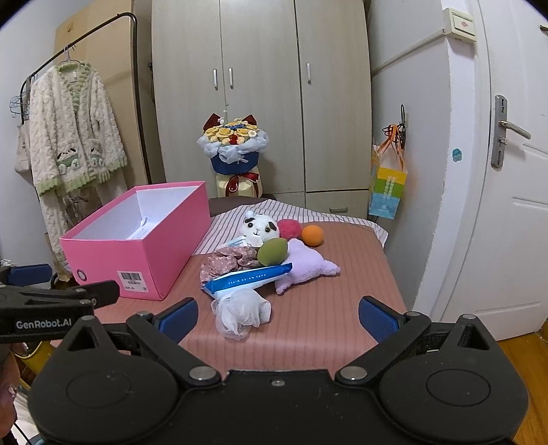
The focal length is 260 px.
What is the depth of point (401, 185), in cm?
78.3
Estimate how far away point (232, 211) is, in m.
0.649
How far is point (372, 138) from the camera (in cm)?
116.7
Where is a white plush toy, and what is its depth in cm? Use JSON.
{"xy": [259, 226], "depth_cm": 44.0}
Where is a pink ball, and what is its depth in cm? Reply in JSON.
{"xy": [289, 228], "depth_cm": 48.2}
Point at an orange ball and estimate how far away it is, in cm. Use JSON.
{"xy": [312, 235], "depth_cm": 47.9}
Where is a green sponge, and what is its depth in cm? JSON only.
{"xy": [272, 252], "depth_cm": 38.6}
